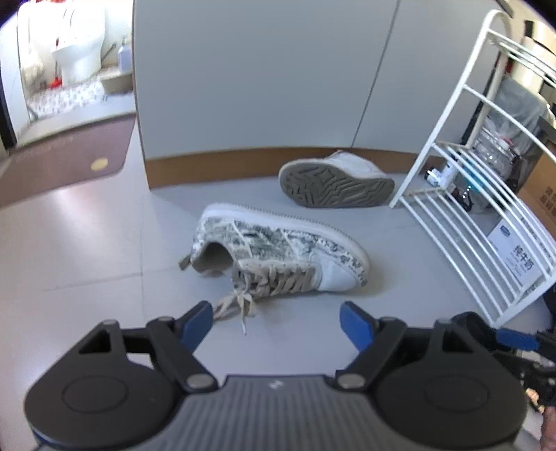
Question: Which is nearest the camera out of the surface at (391, 312) and the patterned sneaker at (278, 249)?
Answer: That's the patterned sneaker at (278, 249).

Question: Which is nearest the camera out of the surface at (185, 79) and the grey tiled floor at (87, 243)?
Answer: That's the surface at (185, 79).

Question: Which is nearest the camera out of the surface at (73, 297) and the surface at (74, 219)?
Answer: That's the surface at (73, 297).

Question: Which is nearest the camera out of the surface at (419, 187) and the surface at (66, 252)?
Answer: That's the surface at (66, 252).

